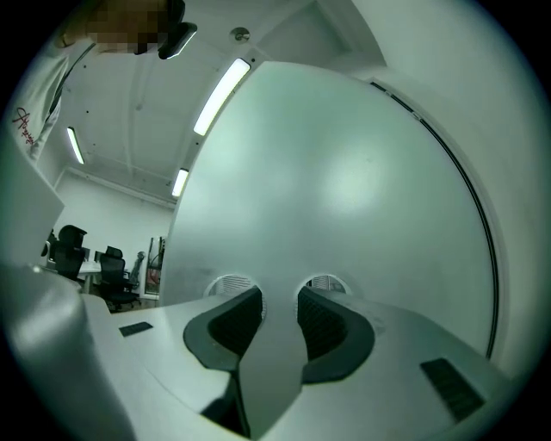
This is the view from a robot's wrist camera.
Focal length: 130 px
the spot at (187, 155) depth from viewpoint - 2543 millimetres
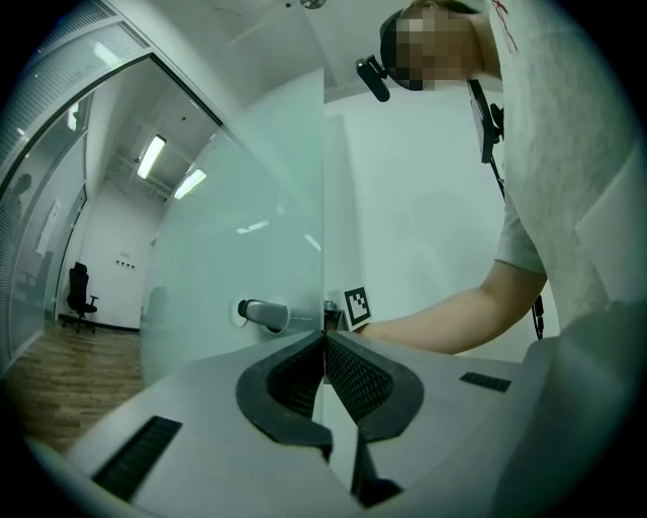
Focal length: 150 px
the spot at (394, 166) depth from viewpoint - 493 millimetres
